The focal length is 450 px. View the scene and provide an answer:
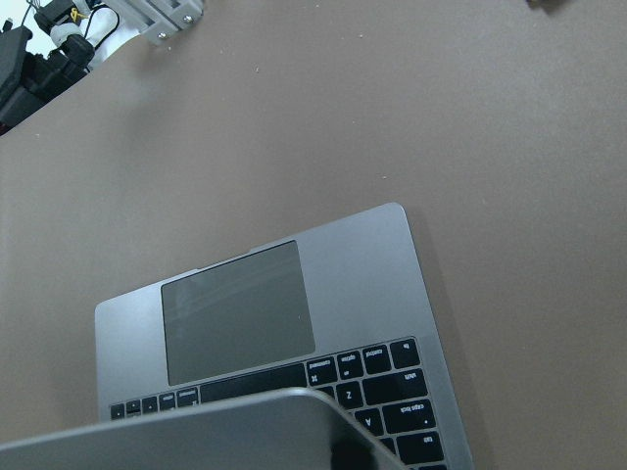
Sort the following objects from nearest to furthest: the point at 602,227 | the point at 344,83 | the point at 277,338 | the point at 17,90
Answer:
1. the point at 602,227
2. the point at 277,338
3. the point at 344,83
4. the point at 17,90

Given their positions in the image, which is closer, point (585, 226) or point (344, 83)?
point (585, 226)

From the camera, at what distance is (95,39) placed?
658 millimetres

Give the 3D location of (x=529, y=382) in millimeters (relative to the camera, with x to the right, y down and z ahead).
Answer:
(125, 87, 264)

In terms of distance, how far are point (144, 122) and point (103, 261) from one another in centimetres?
14.6

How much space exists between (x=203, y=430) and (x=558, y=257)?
8.73 inches

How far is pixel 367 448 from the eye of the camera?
0.562ft

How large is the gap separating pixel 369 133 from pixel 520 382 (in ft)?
0.65

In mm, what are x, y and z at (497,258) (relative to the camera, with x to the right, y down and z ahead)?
(115, 16, 287)

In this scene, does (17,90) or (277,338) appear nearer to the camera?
(277,338)

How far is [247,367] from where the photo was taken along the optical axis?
13.37 inches

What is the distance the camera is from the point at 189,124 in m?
0.43

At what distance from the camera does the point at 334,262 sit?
12.90 inches

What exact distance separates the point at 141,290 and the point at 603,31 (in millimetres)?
402

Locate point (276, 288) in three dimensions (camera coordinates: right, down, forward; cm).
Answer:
(-2.9, 4.2, 34.4)

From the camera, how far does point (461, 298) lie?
29.1cm

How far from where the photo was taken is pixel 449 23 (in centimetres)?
33.5

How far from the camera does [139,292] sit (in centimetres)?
40.7

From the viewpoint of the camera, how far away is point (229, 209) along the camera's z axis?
1.277 ft

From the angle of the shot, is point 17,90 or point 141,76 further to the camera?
point 17,90

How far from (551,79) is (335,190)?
0.16m

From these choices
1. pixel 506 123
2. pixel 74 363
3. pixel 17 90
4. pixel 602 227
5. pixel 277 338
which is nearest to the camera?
pixel 602 227

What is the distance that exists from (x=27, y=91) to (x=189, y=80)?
0.28m
